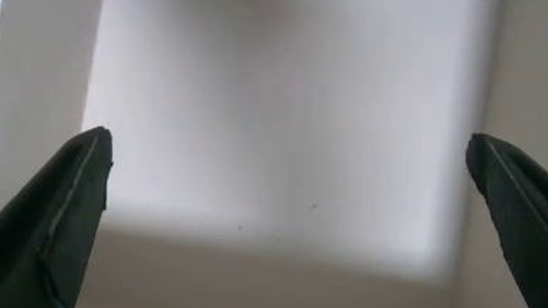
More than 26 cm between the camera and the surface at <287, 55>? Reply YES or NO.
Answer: YES
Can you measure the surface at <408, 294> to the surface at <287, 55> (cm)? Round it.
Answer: 22
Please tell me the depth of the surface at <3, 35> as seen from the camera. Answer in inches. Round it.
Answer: 10
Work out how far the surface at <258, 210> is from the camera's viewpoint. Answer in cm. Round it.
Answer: 38
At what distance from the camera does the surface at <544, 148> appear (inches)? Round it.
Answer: 11
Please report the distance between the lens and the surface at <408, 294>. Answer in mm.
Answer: 385
